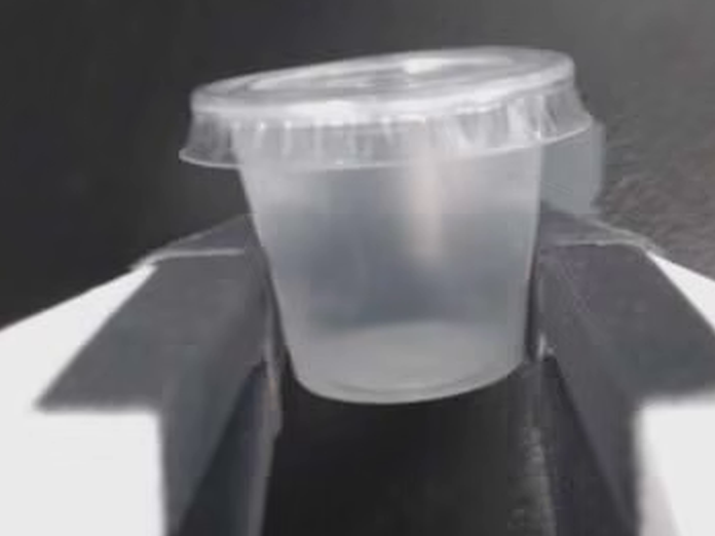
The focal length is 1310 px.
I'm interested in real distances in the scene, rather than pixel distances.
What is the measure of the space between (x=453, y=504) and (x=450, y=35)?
6.1cm

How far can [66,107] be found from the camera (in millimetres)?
163

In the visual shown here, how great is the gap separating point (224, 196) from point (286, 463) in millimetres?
34

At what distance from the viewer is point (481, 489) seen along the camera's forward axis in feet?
0.56

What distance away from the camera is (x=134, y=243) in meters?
0.16

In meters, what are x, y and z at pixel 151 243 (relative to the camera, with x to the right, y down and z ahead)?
(-0.025, -0.003, 0.164)

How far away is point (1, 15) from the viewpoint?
162 mm

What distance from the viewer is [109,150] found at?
16.4 cm

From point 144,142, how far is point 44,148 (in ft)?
0.04

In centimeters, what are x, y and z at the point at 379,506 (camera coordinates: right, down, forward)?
(0.3, 3.0, 16.8)

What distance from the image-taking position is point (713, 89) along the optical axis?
0.18m

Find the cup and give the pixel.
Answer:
[385, 224]

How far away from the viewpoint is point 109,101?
0.539 feet

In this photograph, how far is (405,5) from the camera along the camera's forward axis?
6.77 inches
